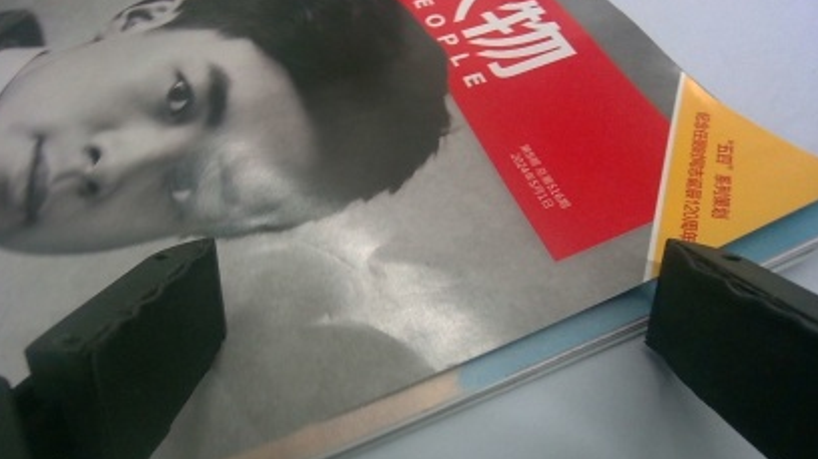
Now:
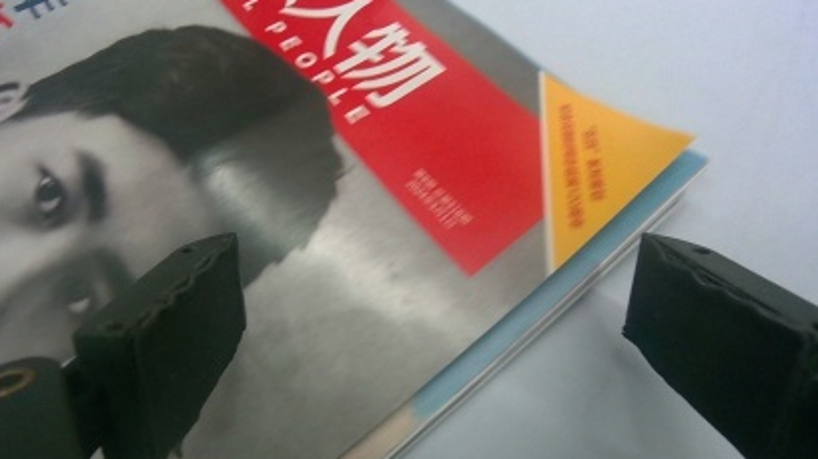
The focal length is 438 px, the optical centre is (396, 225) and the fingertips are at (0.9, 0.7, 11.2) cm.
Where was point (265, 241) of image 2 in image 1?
[356, 180]
